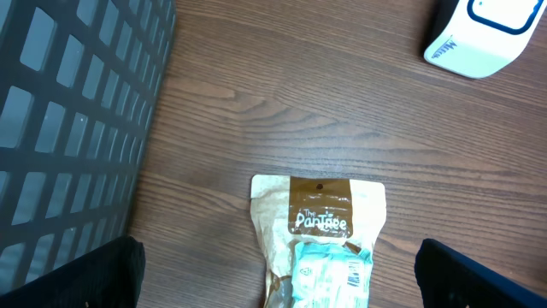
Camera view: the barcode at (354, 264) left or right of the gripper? right
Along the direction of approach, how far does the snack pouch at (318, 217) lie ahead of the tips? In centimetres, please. 16.5 centimetres
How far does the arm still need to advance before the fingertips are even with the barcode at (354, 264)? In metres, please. 0.126 metres
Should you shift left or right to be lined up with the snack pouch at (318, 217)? right
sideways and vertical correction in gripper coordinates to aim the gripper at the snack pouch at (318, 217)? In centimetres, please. 4.7 centimetres right / 11.8 centimetres down
